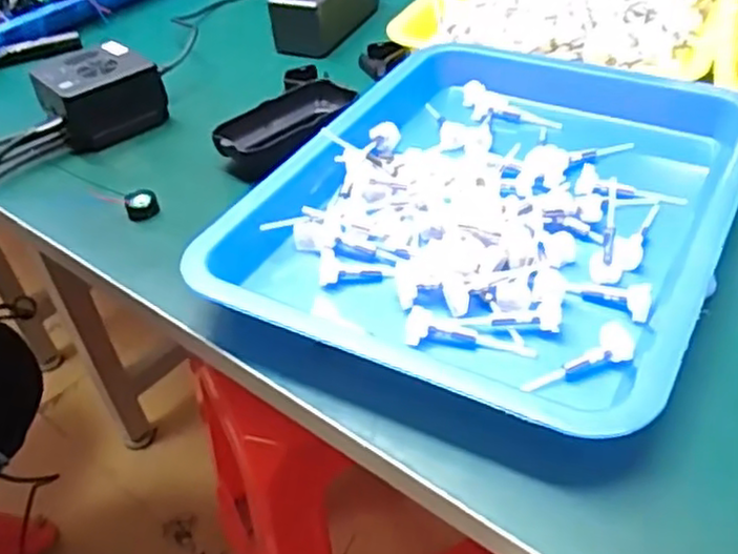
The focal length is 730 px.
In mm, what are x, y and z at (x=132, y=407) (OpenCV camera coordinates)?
(-406, 225, 1271)

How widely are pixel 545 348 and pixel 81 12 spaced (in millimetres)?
627

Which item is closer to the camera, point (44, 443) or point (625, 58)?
point (625, 58)

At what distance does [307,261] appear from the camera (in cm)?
45.2

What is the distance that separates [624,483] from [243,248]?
24.4 cm

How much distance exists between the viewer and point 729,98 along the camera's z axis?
491mm

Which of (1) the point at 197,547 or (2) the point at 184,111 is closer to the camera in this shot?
(2) the point at 184,111

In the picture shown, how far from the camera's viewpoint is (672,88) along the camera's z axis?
1.694 ft

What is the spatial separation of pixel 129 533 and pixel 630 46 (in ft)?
3.447

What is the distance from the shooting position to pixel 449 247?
1.375 feet

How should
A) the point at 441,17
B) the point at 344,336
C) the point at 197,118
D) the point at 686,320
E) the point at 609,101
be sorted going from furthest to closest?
the point at 441,17, the point at 197,118, the point at 609,101, the point at 344,336, the point at 686,320

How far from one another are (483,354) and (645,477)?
0.098m

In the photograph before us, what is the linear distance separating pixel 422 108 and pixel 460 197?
0.493 ft

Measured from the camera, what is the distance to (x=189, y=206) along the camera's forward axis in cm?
51.4

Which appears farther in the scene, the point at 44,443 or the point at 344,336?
the point at 44,443

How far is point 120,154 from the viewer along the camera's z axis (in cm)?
57.6

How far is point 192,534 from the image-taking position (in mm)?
1156

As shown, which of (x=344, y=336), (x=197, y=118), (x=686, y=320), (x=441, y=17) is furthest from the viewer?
(x=441, y=17)

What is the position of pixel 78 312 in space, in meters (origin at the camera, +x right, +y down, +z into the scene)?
(-0.456, 0.057, 1.165)

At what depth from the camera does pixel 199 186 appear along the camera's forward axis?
1.730 feet

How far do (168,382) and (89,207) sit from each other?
850 millimetres

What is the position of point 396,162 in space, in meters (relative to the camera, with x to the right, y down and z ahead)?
(0.018, -0.075, 0.479)

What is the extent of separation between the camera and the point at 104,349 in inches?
47.60
